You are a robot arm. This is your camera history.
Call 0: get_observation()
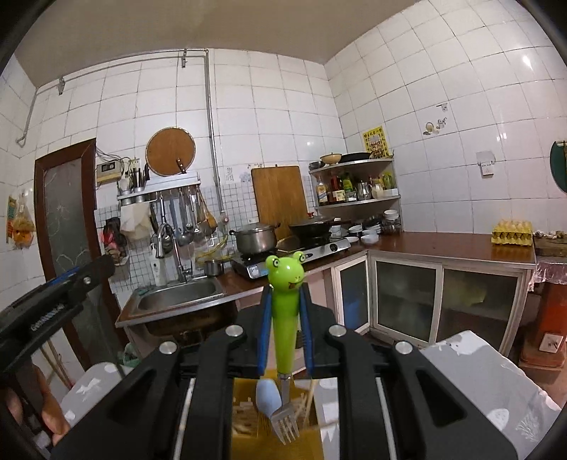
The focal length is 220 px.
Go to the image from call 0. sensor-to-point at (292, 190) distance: 1.80m
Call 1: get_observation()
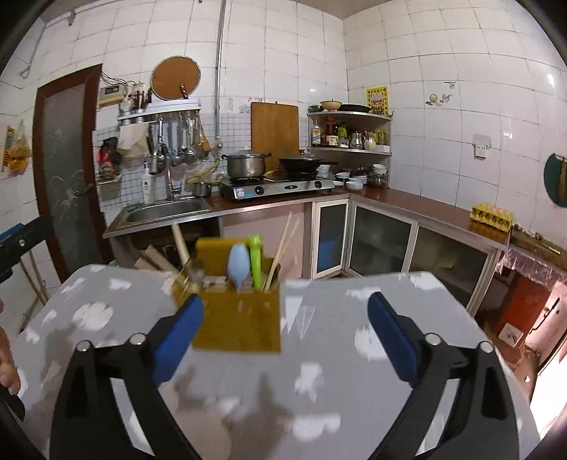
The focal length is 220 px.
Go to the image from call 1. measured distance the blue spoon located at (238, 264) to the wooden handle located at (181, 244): 0.10m
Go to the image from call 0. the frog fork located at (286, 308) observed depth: 0.11m
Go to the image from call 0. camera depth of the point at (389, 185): 1.69m
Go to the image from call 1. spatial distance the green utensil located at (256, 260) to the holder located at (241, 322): 0.10m
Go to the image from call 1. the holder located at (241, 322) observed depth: 0.29m
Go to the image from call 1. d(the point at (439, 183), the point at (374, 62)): 1.30m
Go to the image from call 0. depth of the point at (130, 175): 1.17m
